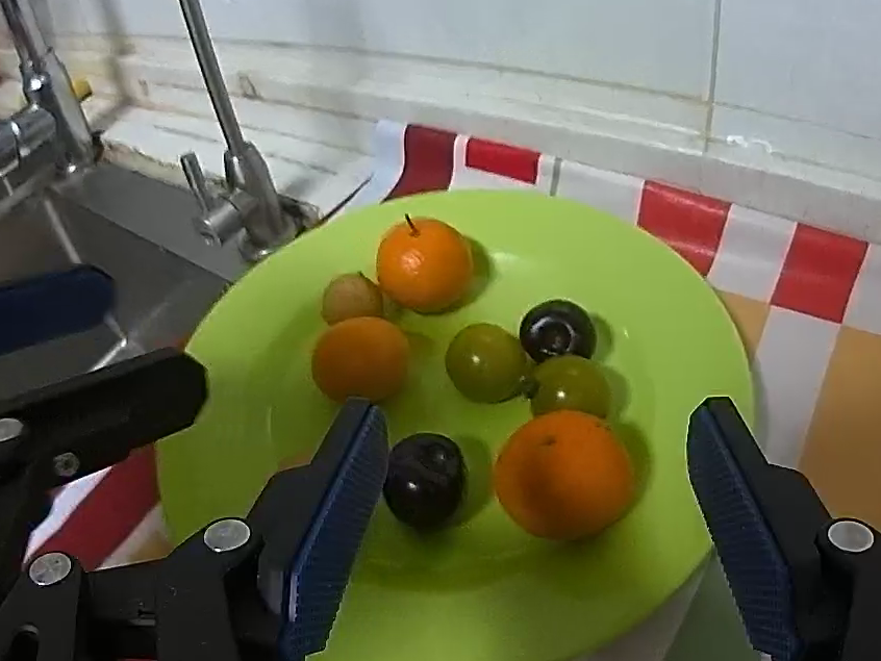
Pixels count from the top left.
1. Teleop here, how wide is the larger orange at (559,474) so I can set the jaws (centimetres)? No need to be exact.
roughly 4 centimetres
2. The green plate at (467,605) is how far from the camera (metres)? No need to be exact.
roughly 0.16 metres
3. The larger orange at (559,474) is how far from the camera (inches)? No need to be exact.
roughly 7 inches
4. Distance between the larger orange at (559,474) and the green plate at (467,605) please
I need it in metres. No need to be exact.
roughly 0.05 metres
